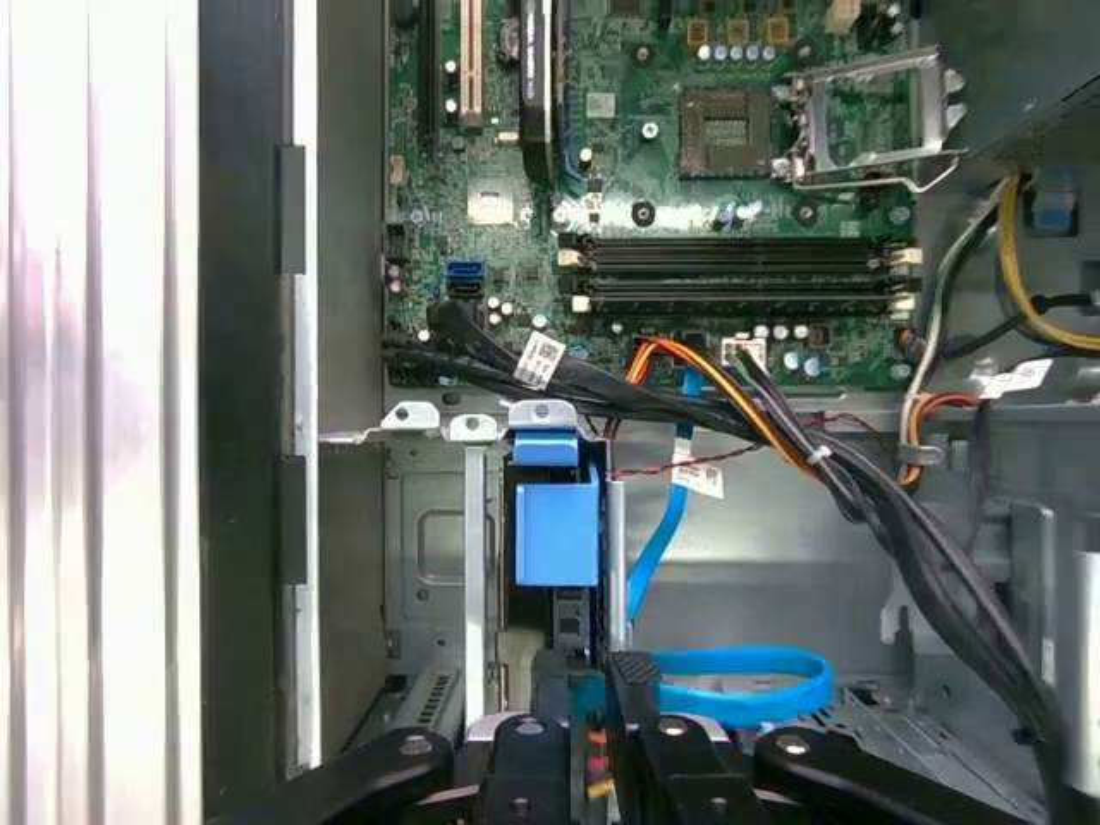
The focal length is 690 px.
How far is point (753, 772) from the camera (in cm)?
11.0
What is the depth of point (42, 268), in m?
0.343
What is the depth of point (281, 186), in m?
0.163
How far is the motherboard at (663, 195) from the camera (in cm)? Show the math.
Real span ≈ 24.0 cm
Opposite edges: (389, 195), (911, 195)
Span in pixels = 911 − 389 = 522 px
Distance = focal length × real span ÷ span in pixels = 690 × 24.0 ÷ 522 = 31.7 cm
